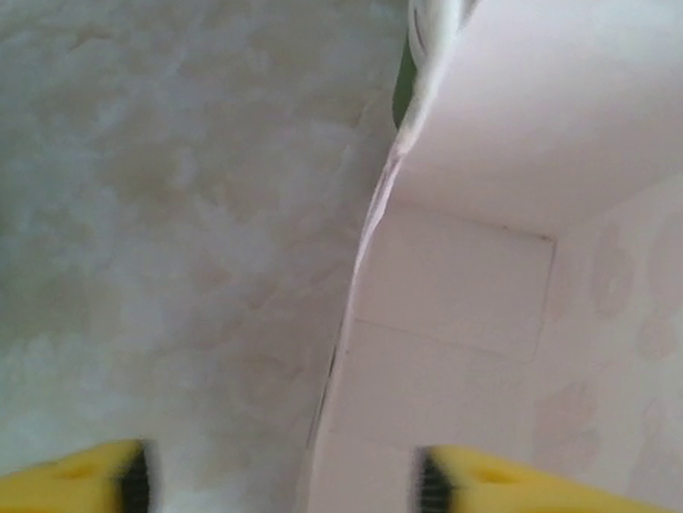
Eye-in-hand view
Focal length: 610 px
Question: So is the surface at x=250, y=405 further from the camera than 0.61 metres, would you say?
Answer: no

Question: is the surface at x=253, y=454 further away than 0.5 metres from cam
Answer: no

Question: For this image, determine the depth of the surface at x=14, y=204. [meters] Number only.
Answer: 0.336

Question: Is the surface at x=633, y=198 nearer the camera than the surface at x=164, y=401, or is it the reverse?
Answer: surface at x=633, y=198

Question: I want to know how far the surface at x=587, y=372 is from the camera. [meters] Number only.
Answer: 0.294

